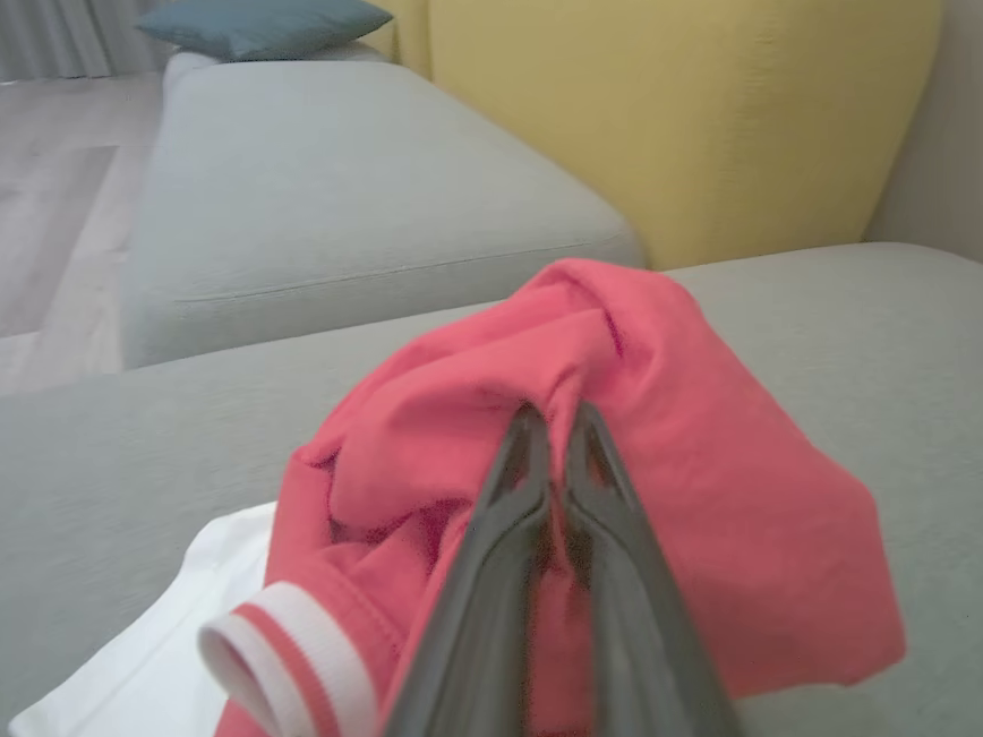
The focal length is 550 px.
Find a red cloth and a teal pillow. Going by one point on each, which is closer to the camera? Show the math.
Red cloth: pixel (798, 644), depth ≈ 10.9 cm
Teal pillow: pixel (275, 19), depth ≈ 132.4 cm
Comparison: 10.9 < 132.4
Answer: red cloth
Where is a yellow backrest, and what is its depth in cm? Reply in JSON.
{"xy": [698, 65], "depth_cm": 59.9}
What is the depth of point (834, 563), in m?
0.111
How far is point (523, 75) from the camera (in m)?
0.964
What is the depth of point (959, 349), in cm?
41.3
